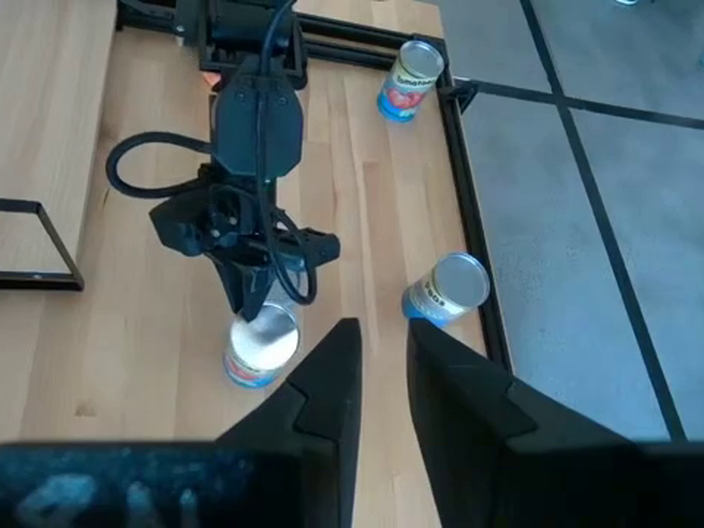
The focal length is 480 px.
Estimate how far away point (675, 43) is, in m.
2.793
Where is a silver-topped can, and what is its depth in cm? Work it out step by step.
Pixel: (446, 294)
Opposite edges: (429, 273), (463, 313)
Size in the image = sqrt((463 - 429)^2 + (313 - 273)^2) = 52 px
Physical size ≈ 5.9 cm
Depth = focal length * physical size / size in the image = 480 * 5.9 / 52 = 54.5 cm
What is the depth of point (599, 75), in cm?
245.6
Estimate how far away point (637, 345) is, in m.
1.791
